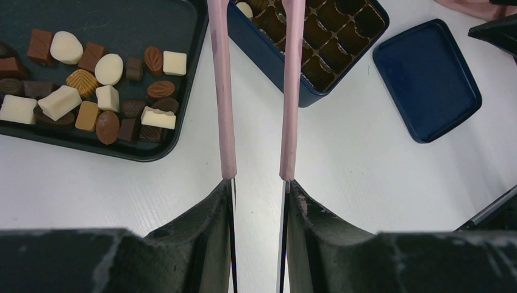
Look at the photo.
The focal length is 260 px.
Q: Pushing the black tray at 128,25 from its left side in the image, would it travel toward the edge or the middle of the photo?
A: the middle
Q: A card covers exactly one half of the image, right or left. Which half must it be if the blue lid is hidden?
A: right
